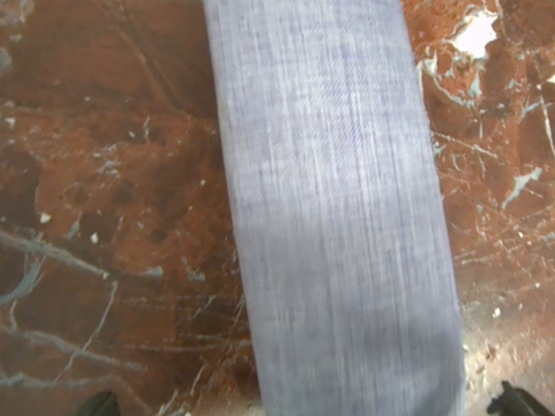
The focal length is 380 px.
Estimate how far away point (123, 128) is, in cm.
12.3
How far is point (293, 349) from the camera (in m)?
0.094
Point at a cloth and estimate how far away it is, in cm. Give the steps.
Location: (338, 220)
Edges: (229, 196), (433, 163)
Size in pixels = √((433 - 229)² + (196 - 163)²) = 207 px
Real size ≈ 5.7 cm
Distance from the camera = focal length · real size / size in pixels = 380 · 5.7 / 207 = 10.5 cm
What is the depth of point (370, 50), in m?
0.103
